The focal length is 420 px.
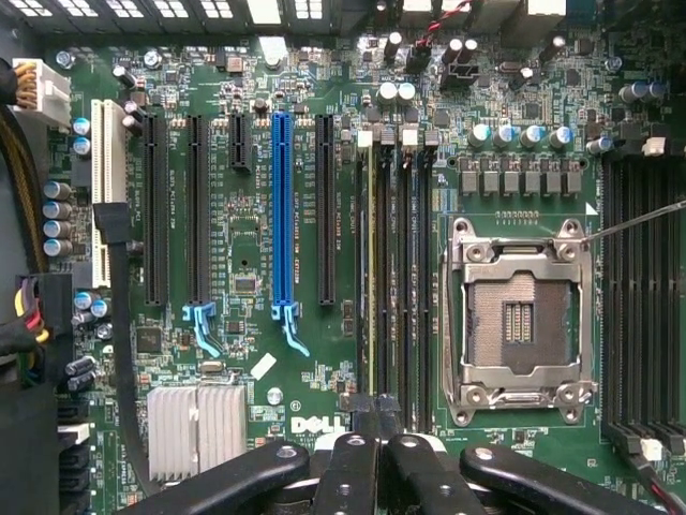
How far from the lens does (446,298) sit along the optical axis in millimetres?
209

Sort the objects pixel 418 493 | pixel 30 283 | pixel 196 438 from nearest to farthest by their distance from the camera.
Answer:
pixel 418 493 → pixel 30 283 → pixel 196 438

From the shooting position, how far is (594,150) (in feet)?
0.688

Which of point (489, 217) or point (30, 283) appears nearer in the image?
point (30, 283)

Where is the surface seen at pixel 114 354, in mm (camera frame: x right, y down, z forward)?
(-107, 43, 197)

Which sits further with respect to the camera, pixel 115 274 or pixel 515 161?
pixel 515 161

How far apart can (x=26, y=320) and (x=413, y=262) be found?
0.164 m

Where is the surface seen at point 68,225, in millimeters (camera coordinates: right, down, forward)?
(-134, -18, 204)

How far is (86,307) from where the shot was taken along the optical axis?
0.199m

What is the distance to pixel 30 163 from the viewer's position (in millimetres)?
191

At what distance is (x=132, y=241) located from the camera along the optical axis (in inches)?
7.75

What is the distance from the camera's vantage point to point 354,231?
210 mm

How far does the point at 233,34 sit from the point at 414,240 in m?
0.136

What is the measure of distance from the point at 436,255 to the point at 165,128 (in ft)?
0.485

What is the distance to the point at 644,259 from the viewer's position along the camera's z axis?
0.213 metres

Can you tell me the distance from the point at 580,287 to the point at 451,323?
0.225 ft

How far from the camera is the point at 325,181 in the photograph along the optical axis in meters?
0.205

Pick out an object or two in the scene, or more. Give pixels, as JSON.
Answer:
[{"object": "thin green ram stick", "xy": [371, 267]}]
